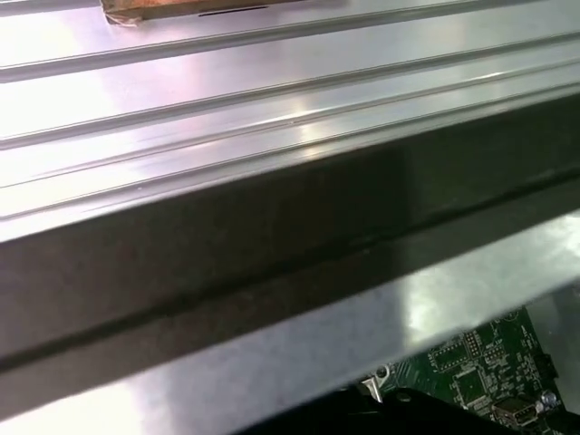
Where along the depth axis is the surface at (x=404, y=60), counting from the camera?
Answer:
23.9 centimeters
Where along the depth axis is the surface at (x=92, y=100), counting from the camera?
Answer:
19.3 centimeters
Where along the depth axis is the surface at (x=387, y=101), counting from the camera?
Answer:
23.5 centimeters
Where along the depth axis is the surface at (x=312, y=53), counting from the camera?
Answer:
22.8 centimeters
Where along the depth axis is the surface at (x=364, y=76), counting from the camera?
Answer:
23.0 centimeters
Where along the depth axis is the surface at (x=416, y=110), counting from the camera?
Answer:
23.8 centimeters
From the surface at (x=92, y=100), how far is the surface at (x=404, y=60)?
Answer:
19.4 centimeters
How far back from the lens is the surface at (x=35, y=28)?
Answer:
19.6 centimeters
